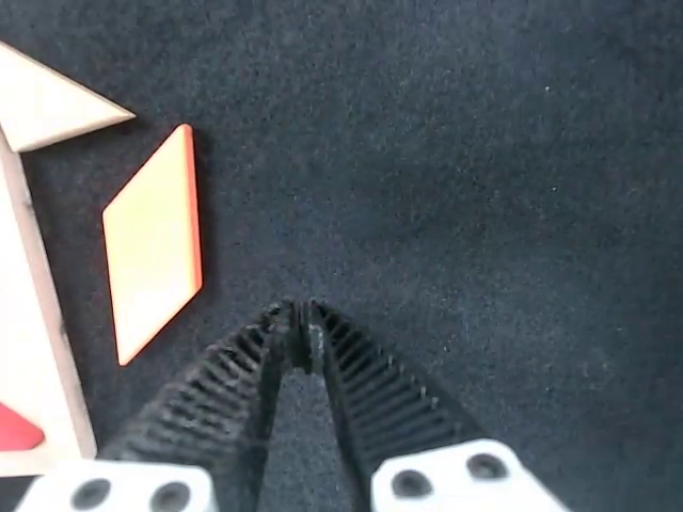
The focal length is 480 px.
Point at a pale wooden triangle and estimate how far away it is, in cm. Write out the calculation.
Position in the image: (48, 101)
Opposite edges: (28, 151), (68, 78)
Size in the image = √((68 - 28)² + (151 - 78)²) = 83 px
Real size ≈ 2.5 cm
Distance from the camera = focal length · real size / size in the image = 480 · 2.5 / 83 = 14.5 cm
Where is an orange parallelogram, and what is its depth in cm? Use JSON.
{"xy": [155, 240], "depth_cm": 14.3}
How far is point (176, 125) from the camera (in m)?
0.14
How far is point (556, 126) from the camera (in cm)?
14.0
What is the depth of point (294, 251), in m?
0.15
